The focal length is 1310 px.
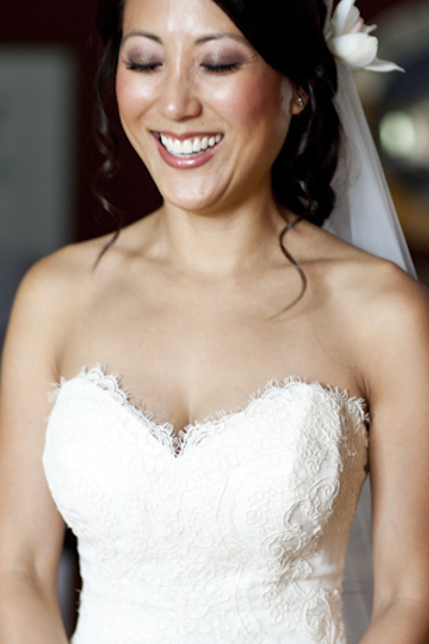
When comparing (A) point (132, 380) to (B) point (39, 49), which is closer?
(A) point (132, 380)

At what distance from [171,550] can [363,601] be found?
450 mm

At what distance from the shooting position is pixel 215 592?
163 centimetres

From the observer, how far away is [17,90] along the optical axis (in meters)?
6.29

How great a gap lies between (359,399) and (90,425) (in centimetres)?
34

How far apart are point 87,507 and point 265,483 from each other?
23 centimetres

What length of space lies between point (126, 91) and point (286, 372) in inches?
15.8

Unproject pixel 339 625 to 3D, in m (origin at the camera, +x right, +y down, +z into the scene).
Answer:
(0.16, 0.40, 1.70)

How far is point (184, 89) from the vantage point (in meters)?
1.54

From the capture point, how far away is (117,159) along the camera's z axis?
1.78 m

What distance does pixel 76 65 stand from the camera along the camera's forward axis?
629 cm

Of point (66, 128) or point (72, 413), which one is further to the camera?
point (66, 128)

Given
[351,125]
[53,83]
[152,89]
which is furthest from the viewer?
[53,83]

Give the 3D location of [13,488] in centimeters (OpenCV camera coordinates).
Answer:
(-27, 22, 172)

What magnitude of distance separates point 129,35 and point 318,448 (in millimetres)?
553

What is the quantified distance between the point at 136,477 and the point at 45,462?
0.14 metres

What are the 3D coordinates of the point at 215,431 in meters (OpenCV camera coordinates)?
(0.00, 0.13, 1.60)

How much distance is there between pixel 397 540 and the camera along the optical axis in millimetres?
1600

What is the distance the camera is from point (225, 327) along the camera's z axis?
5.53 ft

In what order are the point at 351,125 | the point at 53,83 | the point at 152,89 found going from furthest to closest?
the point at 53,83, the point at 351,125, the point at 152,89

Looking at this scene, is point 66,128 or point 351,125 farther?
point 66,128

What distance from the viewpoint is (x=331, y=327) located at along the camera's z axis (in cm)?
167

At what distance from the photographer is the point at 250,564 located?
162 centimetres
